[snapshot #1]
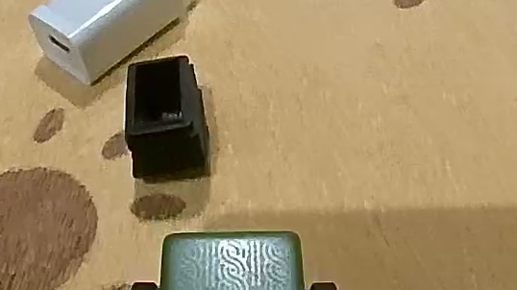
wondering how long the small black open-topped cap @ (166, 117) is approx. 3.1 cm
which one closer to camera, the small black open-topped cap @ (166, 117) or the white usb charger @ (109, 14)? the small black open-topped cap
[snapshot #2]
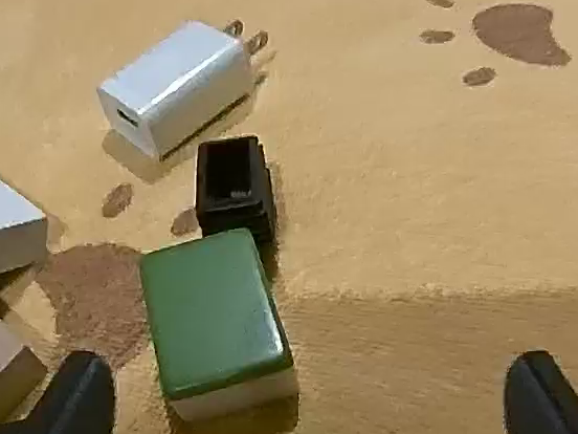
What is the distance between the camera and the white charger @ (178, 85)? approx. 19.2 cm
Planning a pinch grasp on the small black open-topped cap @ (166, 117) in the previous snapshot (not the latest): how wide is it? approx. 1.9 cm
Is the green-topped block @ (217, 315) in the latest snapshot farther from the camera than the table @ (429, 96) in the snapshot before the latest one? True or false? false
